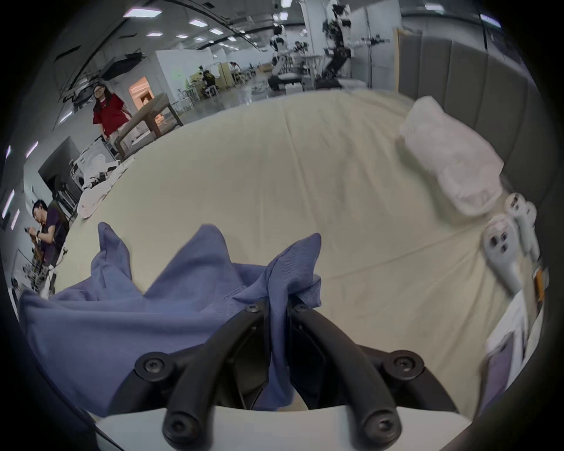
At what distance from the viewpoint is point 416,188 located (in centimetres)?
18.4

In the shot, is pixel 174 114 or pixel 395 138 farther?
pixel 174 114

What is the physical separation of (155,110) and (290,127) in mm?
1236

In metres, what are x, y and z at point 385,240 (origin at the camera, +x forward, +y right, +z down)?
(0.156, 0.110, 0.016)

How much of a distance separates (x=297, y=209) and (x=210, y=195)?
5.48 inches

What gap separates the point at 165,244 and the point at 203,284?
10.8 cm

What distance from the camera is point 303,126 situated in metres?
0.327

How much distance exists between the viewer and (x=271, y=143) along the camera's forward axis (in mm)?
303

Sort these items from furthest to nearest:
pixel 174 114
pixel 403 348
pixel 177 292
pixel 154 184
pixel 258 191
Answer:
pixel 174 114, pixel 154 184, pixel 258 191, pixel 177 292, pixel 403 348

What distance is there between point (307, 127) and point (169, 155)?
41.1 centimetres

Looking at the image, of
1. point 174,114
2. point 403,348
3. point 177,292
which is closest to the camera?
point 403,348

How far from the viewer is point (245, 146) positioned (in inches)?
12.35

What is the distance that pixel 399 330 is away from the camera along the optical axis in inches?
4.14

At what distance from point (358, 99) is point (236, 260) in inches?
25.08

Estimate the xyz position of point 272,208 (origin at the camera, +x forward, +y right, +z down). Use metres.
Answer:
(0.205, -0.013, -0.022)

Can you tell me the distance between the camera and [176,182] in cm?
29.3

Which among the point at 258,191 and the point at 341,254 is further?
the point at 258,191

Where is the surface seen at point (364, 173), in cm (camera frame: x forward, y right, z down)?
(21.5, 11.9, -7.5)

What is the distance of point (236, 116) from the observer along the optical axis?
0.485m

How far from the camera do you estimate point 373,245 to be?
0.512ft

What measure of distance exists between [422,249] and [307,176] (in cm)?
17.7

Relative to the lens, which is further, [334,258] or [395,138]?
[395,138]

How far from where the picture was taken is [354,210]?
18.4 cm
